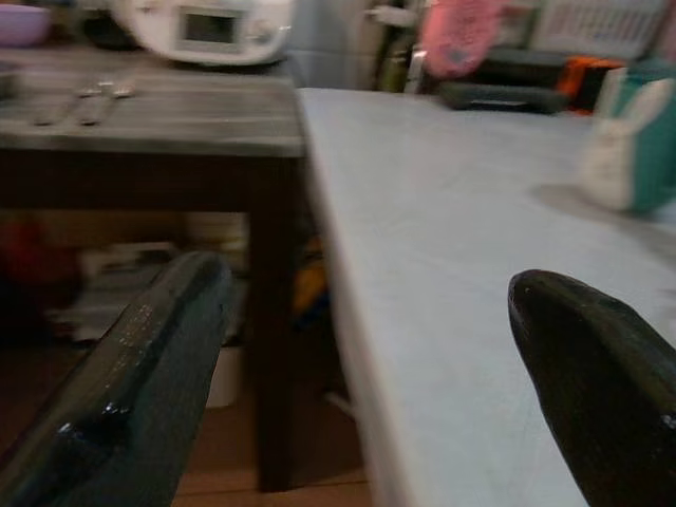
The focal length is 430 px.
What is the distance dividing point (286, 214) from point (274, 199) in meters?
0.027

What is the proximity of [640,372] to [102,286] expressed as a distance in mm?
1016

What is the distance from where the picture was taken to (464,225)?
310mm

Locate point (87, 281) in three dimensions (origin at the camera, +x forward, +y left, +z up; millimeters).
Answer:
(941, 567, -64)

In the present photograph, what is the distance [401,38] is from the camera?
827 millimetres

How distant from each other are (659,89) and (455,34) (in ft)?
1.516

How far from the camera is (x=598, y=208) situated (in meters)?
0.360

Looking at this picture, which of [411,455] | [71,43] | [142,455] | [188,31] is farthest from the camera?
[71,43]

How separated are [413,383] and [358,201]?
0.611ft

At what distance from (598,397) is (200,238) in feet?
3.485

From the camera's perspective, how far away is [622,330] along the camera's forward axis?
0.230 feet

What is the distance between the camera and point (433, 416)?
16.1cm

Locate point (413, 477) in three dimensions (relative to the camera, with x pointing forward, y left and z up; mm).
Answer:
(141, -23, -75)

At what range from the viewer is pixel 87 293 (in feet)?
2.917

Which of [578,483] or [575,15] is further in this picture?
[575,15]

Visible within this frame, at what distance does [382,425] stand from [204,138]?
14.26 inches

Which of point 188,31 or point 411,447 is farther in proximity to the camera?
point 188,31

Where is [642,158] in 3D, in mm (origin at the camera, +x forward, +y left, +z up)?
(308, -217, 68)

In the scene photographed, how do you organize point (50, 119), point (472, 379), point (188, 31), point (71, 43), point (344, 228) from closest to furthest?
point (472, 379)
point (344, 228)
point (50, 119)
point (188, 31)
point (71, 43)

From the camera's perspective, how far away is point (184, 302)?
2.94 inches

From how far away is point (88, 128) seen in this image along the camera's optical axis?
43.1cm

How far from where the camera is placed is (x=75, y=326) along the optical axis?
2.736ft
